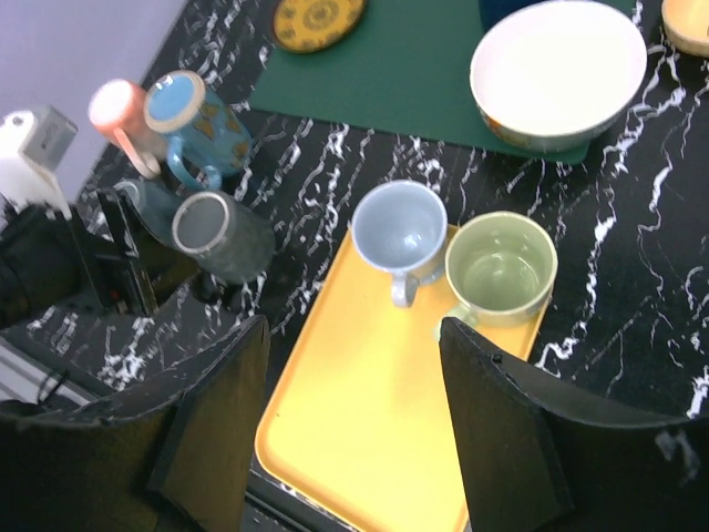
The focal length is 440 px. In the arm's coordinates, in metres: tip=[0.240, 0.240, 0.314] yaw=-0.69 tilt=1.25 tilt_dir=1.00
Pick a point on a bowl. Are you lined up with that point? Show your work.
Bowl: pixel (557, 69)
Where the gripper would land if lowered straight down: (459, 394)
Error right in the image ≈ 0.130 m
Error up in the image ≈ 0.306 m
Image right, in the arm's axes = (cos(yaw), sin(yaw)) = (cos(-0.69), sin(-0.69)) = (0.771, -0.637)
Image up, in the arm's axes = (-sin(yaw), cos(yaw)) = (0.637, 0.771)
Move = error right · image right + error up · image up = 0.130 · (0.771, -0.637) + 0.306 · (0.637, 0.771) = (0.295, 0.153) m
Goal = tip + move = (0.240, 0.240) + (0.295, 0.153) = (0.535, 0.393) m
Length of the move = √(0.295² + 0.153²) = 0.332 m
Lined up (within 0.02 m)? 0.332 ≥ 0.02, so no
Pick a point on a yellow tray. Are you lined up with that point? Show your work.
Yellow tray: pixel (356, 431)
Where the gripper would land if lowered straight down: (459, 394)
Error right in the image ≈ -0.104 m
Error up in the image ≈ -0.033 m
Image right, in the arm's axes = (cos(yaw), sin(yaw)) = (cos(-0.69), sin(-0.69)) = (0.771, -0.637)
Image up, in the arm's axes = (-sin(yaw), cos(yaw)) = (0.637, 0.771)
Move = error right · image right + error up · image up = -0.104 · (0.771, -0.637) + (-0.033) · (0.637, 0.771) = (-0.101, 0.041) m
Goal = tip + move = (0.240, 0.240) + (-0.101, 0.041) = (0.139, 0.281) m
Length of the move = √((-0.101)² + 0.041²) = 0.109 m
Lined up (within 0.02 m)? 0.109 ≥ 0.02, so no
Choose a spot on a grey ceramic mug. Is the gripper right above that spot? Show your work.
Grey ceramic mug: pixel (400, 221)
Where the gripper would land if lowered straight down: (459, 394)
Error right in the image ≈ -0.035 m
Error up in the image ≈ 0.158 m
Image right, in the arm's axes = (cos(yaw), sin(yaw)) = (cos(-0.69), sin(-0.69)) = (0.771, -0.637)
Image up, in the arm's axes = (-sin(yaw), cos(yaw)) = (0.637, 0.771)
Move = error right · image right + error up · image up = -0.035 · (0.771, -0.637) + 0.158 · (0.637, 0.771) = (0.074, 0.144) m
Goal = tip + move = (0.240, 0.240) + (0.074, 0.144) = (0.314, 0.384) m
Length of the move = √(0.074² + 0.144²) = 0.162 m
Lined up (within 0.02 m)? 0.162 ≥ 0.02, so no
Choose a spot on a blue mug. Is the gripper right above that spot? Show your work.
Blue mug: pixel (201, 128)
Where the gripper would land if lowered straight down: (459, 394)
Error right in the image ≈ -0.258 m
Error up in the image ≈ 0.300 m
Image right, in the arm's axes = (cos(yaw), sin(yaw)) = (cos(-0.69), sin(-0.69)) = (0.771, -0.637)
Image up, in the arm's axes = (-sin(yaw), cos(yaw)) = (0.637, 0.771)
Move = error right · image right + error up · image up = -0.258 · (0.771, -0.637) + 0.300 · (0.637, 0.771) = (-0.008, 0.396) m
Goal = tip + move = (0.240, 0.240) + (-0.008, 0.396) = (0.232, 0.636) m
Length of the move = √((-0.008)² + 0.396²) = 0.396 m
Lined up (within 0.02 m)? 0.396 ≥ 0.02, so no
